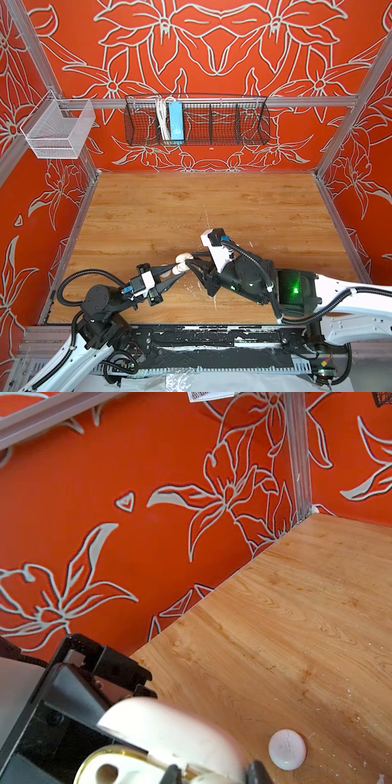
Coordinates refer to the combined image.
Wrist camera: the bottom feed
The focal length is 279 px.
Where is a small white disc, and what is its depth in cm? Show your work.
Location: (287, 749)
Edge pixels: (269, 749), (306, 749)
Size in the image = 306 - 269 = 37 px
Real size: about 5.0 cm
Distance from the camera = focal length * real size / size in the image = 279 * 5.0 / 37 = 37.7 cm
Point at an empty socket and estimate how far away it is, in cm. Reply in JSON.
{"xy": [106, 774], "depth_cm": 9.7}
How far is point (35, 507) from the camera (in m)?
0.483
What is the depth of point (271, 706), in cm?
44.6
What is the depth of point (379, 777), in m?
0.340
